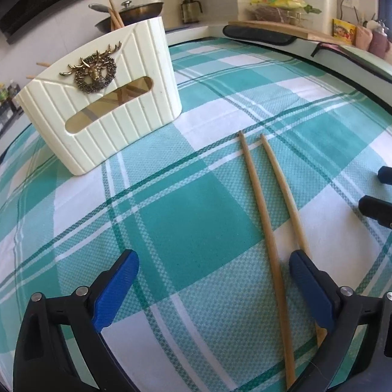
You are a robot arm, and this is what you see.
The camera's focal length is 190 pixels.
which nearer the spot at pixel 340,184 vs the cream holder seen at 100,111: the spot at pixel 340,184
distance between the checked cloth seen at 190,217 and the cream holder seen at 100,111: 5.3 inches
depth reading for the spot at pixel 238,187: 5.6 inches
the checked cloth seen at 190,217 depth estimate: 5.3 inches
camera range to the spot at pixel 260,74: 10.1 inches
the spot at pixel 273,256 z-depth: 4.2 inches
